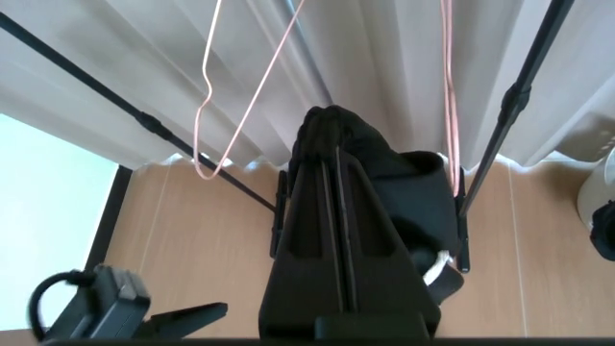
- Are the camera and pixel (337,41) separated by more than 1000 millimeters?
= No.
- Are the camera and pixel (72,135) separated by more than 800 millimeters?
= Yes.
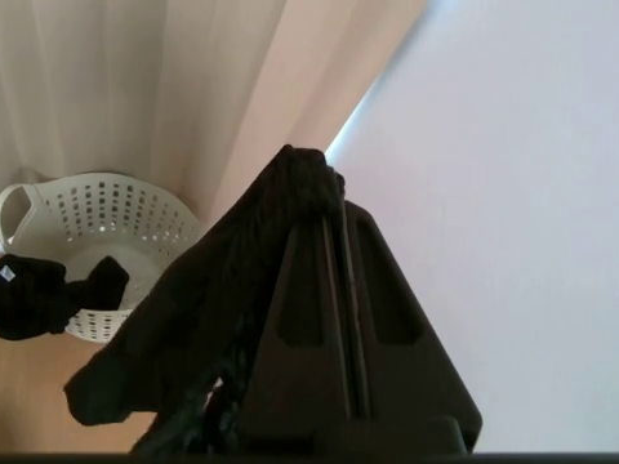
- Are the camera and pixel (160,230) separated by more than 1800 millimeters?
= No.
- Are the camera and pixel (315,85) separated by more than 2000 millimeters?
= No.
